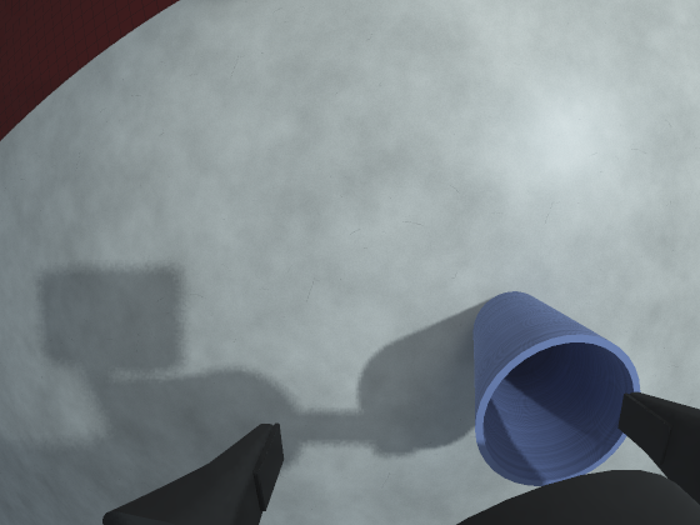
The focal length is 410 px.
[request] Gripper needs to face the spot at (621, 356). What's the shift across and up/down (cm)? Return JSON. Count right and up as positive.
[reply] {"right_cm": 6.6, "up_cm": 1.3}
[request] Of the cup located at (546, 391) and the spot at (415, 253), which do my fingertips lie closer to? Return JSON.
[reply] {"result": "cup located at (546, 391)"}
